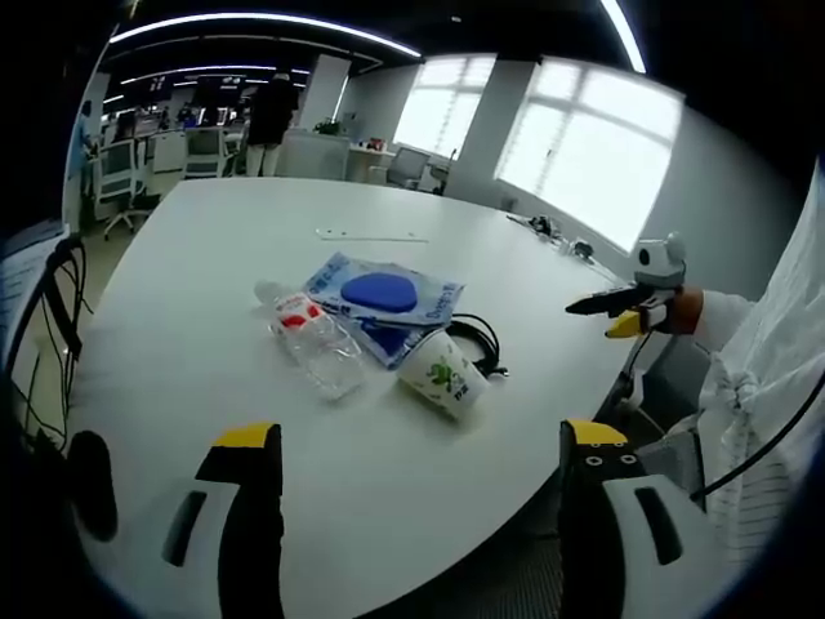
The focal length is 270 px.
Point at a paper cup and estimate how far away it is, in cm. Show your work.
Pixel: (436, 368)
Opposite edges: (415, 349), (474, 401)
Apparent size = √((474 - 415)² + (401 - 349)²) = 79 px
True size ≈ 8.0 cm
Depth = focal length × true size / apparent size = 270 × 8.0 / 79 = 27.3 cm
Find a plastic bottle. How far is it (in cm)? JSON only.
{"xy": [322, 347], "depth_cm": 25.3}
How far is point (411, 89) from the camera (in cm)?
357.3
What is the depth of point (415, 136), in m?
3.707
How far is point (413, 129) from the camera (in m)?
3.730
